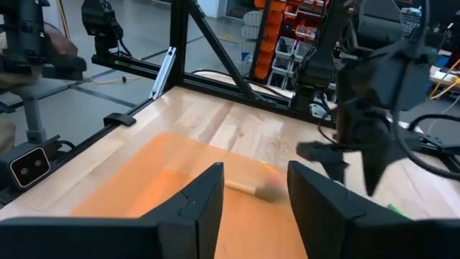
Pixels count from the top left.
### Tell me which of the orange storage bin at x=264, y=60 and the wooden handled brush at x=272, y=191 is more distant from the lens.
orange storage bin

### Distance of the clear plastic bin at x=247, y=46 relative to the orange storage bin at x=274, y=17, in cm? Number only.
50.7

